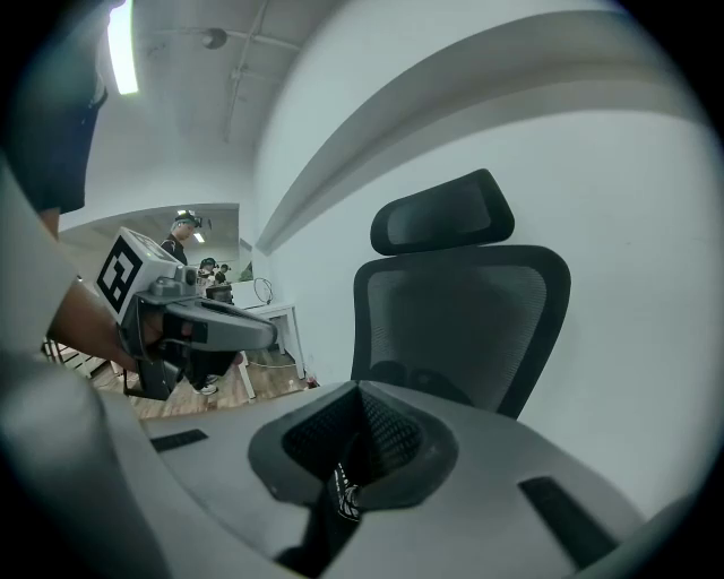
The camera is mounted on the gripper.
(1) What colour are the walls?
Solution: White or pale grey
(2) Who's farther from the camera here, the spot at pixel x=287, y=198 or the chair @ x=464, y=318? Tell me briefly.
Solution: Probably the spot at pixel x=287, y=198.
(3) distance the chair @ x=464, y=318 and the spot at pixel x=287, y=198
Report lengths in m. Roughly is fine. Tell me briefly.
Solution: ~1.05 metres
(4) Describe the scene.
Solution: A fisheye view shows a grey gripper body in front of a black mesh office seat against a pale wall. On the left, someone holds another grey device carrying a black-and-white square marker. People and a white table are visible further back on a wood-look floor.
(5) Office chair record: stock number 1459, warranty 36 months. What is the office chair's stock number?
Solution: The office chair's stock number is 1459.
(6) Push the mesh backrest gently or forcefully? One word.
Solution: Gently
